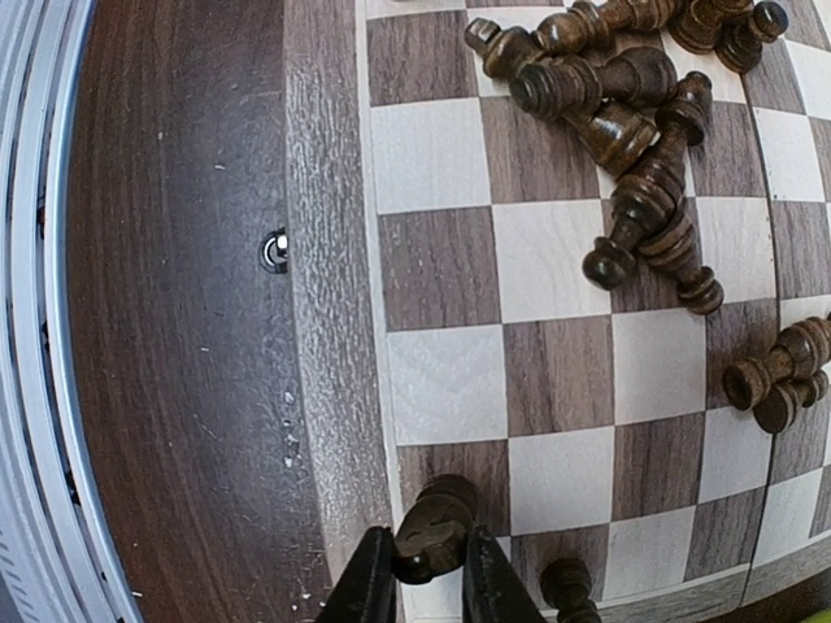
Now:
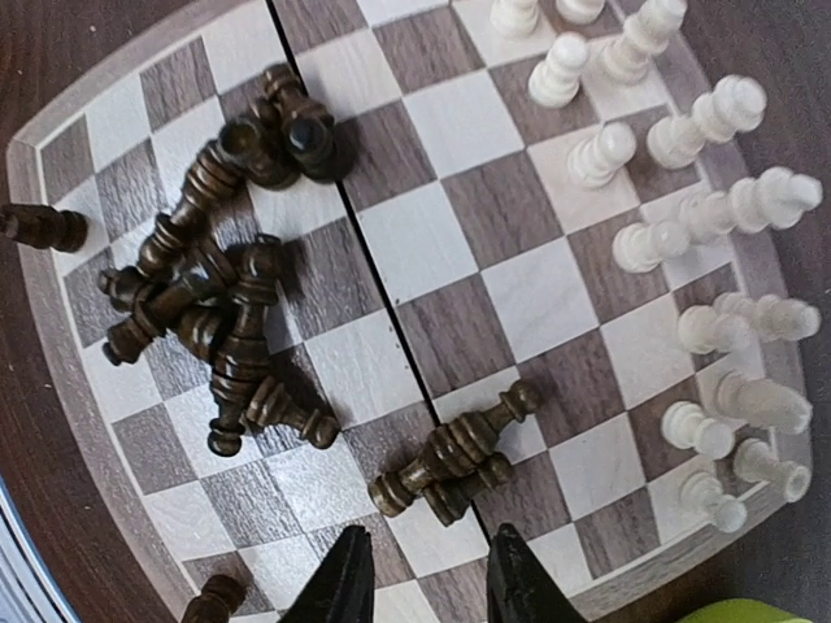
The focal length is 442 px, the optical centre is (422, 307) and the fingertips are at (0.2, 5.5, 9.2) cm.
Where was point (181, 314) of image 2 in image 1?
[608, 102]
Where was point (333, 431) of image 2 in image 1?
[721, 297]
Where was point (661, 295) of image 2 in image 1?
out of view
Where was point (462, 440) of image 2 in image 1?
[823, 338]
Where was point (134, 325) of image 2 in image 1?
[575, 72]
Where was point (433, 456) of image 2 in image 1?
[798, 347]
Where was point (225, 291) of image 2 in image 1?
[660, 105]
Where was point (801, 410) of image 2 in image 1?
out of view
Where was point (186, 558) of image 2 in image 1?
[409, 442]
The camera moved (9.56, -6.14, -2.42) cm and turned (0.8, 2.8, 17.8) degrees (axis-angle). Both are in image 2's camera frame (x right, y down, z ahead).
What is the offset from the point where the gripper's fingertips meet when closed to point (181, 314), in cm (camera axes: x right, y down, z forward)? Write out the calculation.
Match in image 1: (608, 102)
Lens distortion: too large to triangulate
Estimated depth: about 11.9 cm
Right of the camera: about -7.2 cm
Down from the camera: about 0.2 cm
From the fingertips = (right, down, depth) - fingertips = (-7.2, 0.2, 11.9) - (0.2, 5.5, 9.2) = (-7.4, -5.3, 2.7) cm
If I closed now, would that point be between the fingertips? no
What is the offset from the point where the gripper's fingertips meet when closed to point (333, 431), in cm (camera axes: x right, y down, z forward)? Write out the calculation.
Match in image 1: (721, 297)
Lens distortion: too large to triangulate
Estimated depth: about 12.5 cm
Right of the camera = (x - centre x) * depth / focal length = (333 - 422) * 12.5 / 442 = -2.5 cm
Down from the camera = (y - centre y) * depth / focal length = (431 - 307) * 12.5 / 442 = 3.5 cm
From the fingertips = (right, down, depth) - fingertips = (-2.5, 3.5, 12.5) - (0.2, 5.5, 9.2) = (-2.7, -2.0, 3.3) cm
If I closed now, would that point be between the fingertips? no
